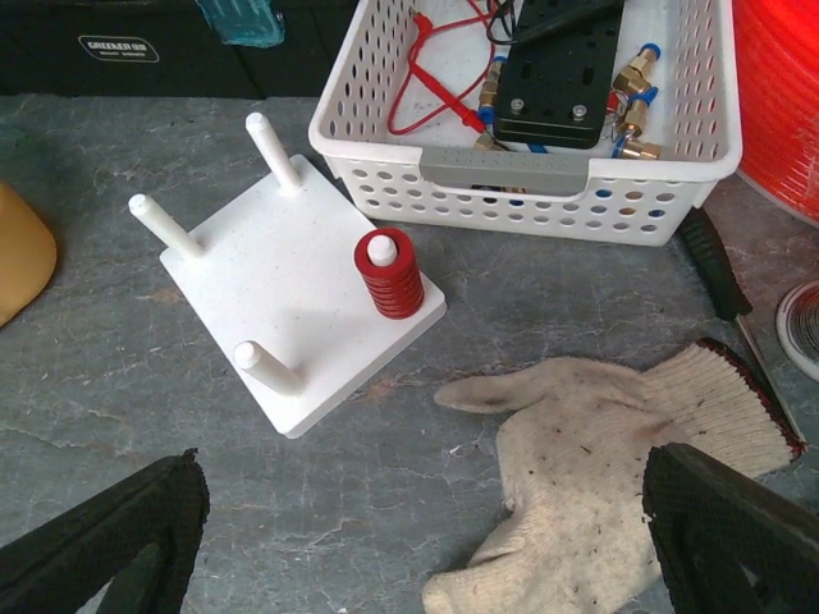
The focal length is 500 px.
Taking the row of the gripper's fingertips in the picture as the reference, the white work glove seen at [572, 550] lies below it.
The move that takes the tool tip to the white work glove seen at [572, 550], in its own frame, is 6.8 cm right, 11.4 cm down and 7.0 cm forward.
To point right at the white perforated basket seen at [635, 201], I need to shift 11.3 cm right and 0.6 cm up.
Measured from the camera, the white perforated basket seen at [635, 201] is 25.3 cm away.
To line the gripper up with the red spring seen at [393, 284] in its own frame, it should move 1.0 cm left and 2.9 cm down.
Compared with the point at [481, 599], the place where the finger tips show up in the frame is higher.
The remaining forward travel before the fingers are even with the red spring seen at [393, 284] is 15.2 cm.
